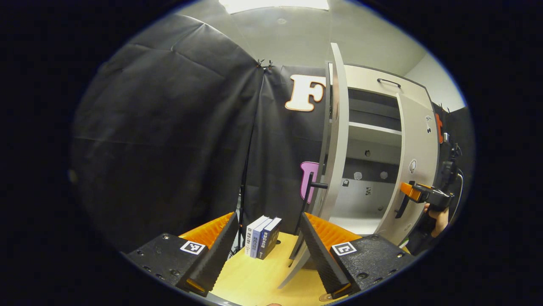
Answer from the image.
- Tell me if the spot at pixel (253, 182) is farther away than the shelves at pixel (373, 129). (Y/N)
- Y
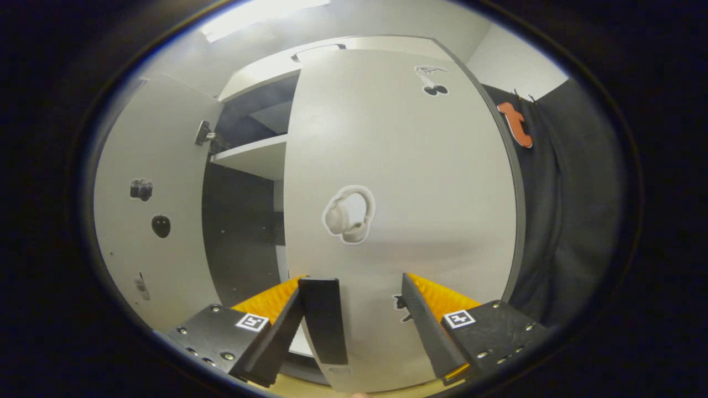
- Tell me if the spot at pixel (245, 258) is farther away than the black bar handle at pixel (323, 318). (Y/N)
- Y
